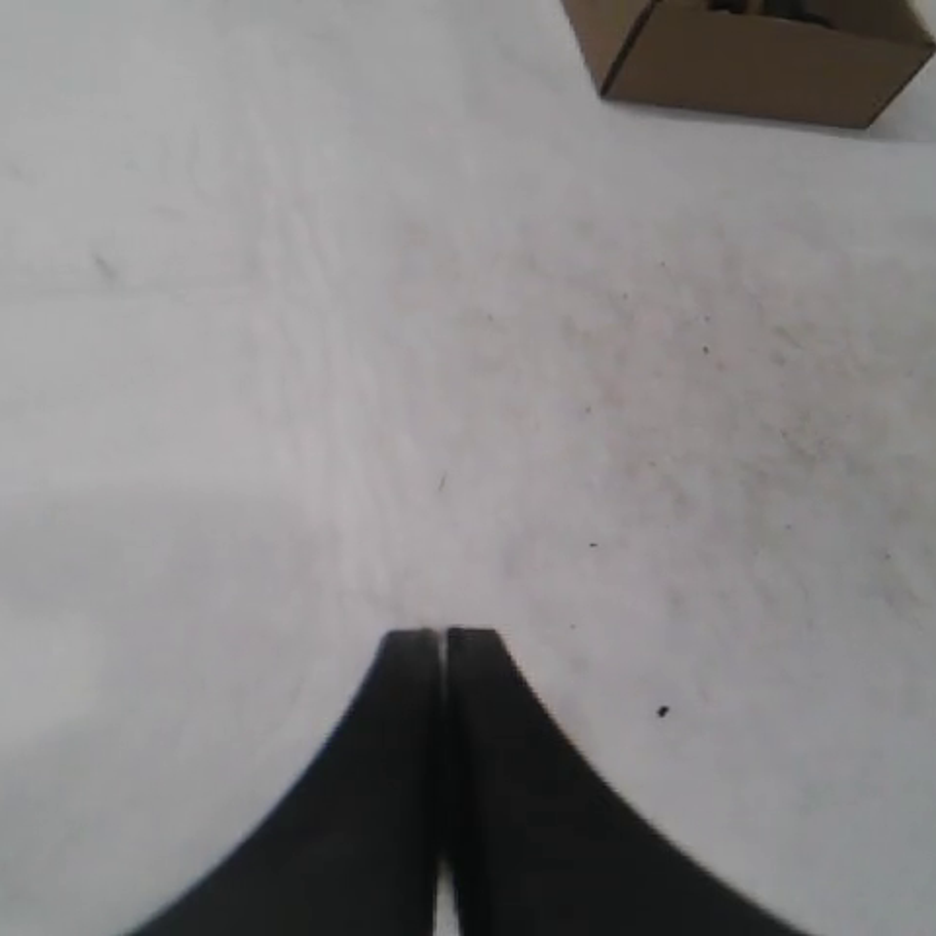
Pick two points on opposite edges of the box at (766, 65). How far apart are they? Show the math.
Real span ≈ 15.8 cm
Endpoints: (585, 65), (925, 65)
Span in the image = 925 - 585 = 340 px
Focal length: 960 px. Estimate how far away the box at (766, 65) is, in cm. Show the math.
Depth = focal length × real span / span in the image = 960 × 15.8 / 340 = 44.6 cm
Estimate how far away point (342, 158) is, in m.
0.36
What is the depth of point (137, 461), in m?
0.27
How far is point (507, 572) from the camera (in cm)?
28.7
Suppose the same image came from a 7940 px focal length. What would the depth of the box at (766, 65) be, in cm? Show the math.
Depth = focal length × real span / span in the image = 7940 × 15.8 / 340 = 369.0 cm
